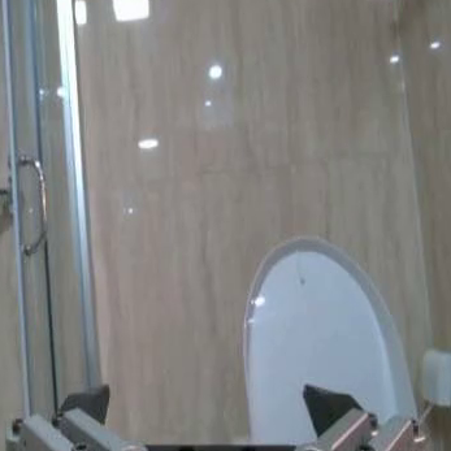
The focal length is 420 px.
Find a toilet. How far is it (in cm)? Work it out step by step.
Location: (321, 330)
Endpoints: (243, 353), (391, 320)
Apparent size = sqrt((391 - 243)**2 + (353 - 320)**2) = 152 px
Actual size ~ 37.4 cm
Distance = focal length * actual size / apparent size = 420 * 37.4 / 152 = 103.3 cm
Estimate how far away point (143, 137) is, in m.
1.333
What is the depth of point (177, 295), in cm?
130.6
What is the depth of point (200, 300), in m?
1.309
